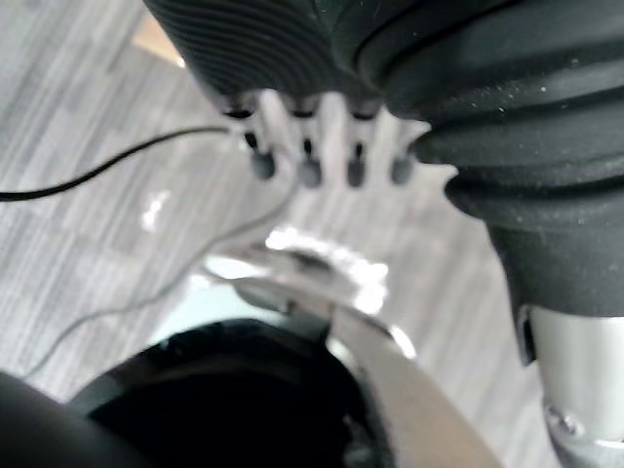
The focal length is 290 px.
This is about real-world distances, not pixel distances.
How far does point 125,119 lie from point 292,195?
34.8 centimetres

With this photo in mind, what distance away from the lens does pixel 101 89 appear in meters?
0.558

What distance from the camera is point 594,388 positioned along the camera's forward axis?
63 mm

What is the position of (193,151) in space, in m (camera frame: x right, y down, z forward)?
(-0.241, -0.170, 0.557)

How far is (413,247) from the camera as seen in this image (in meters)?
0.561

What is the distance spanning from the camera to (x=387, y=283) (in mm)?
560

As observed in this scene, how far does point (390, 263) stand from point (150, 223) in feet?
1.503

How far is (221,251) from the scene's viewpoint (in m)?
0.556

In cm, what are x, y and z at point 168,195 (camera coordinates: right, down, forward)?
(-28.9, -8.7, 55.6)

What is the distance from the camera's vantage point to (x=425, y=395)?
0.126 m

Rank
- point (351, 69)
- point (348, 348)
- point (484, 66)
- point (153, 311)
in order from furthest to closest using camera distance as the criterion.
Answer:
point (153, 311), point (348, 348), point (351, 69), point (484, 66)

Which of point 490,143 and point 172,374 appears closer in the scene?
point 490,143

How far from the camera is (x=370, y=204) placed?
0.559 m

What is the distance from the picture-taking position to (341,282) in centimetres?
55.8

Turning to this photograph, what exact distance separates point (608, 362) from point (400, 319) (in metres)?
0.526

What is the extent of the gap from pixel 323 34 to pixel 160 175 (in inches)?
22.87

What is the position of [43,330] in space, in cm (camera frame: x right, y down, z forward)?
(-51.0, 16.2, 53.8)

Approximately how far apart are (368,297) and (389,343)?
416 mm

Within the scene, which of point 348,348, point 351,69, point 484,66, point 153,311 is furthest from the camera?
point 153,311

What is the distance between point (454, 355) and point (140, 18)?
0.885 metres

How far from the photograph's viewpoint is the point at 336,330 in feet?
0.475

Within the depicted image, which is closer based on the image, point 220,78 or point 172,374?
point 220,78

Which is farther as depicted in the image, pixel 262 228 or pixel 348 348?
pixel 262 228
